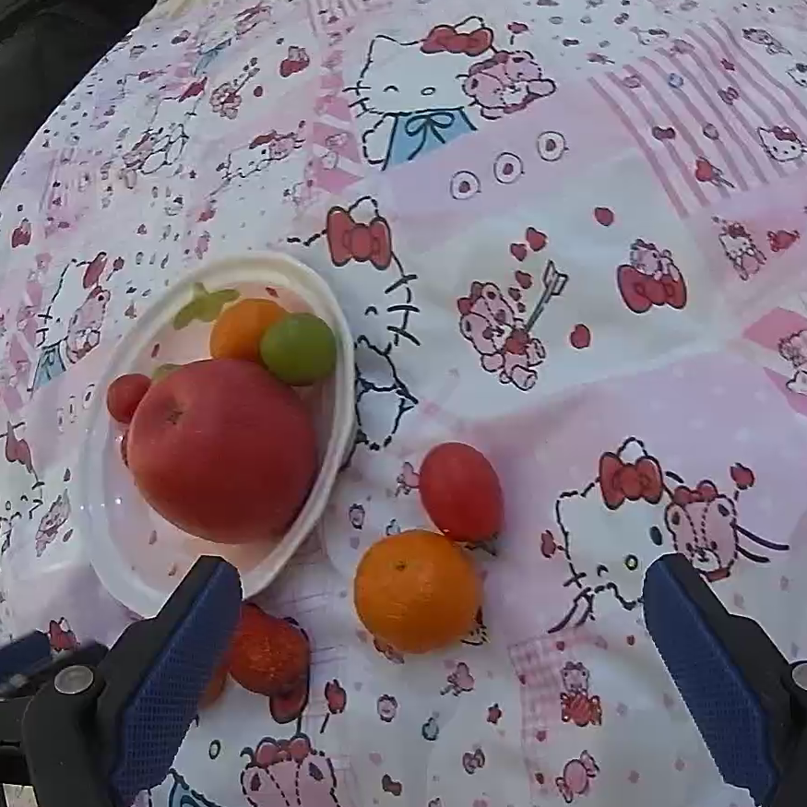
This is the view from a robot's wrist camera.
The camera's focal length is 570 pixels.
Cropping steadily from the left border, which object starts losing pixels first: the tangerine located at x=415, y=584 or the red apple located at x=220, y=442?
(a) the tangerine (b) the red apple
(b) the red apple
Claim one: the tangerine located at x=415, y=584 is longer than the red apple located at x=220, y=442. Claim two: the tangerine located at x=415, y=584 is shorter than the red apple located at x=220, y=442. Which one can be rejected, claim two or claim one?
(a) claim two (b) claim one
(b) claim one
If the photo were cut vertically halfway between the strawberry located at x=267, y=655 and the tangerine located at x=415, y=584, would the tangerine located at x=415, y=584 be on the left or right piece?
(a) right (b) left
(a) right
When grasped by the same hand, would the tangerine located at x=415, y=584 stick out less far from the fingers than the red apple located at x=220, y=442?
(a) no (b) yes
(b) yes
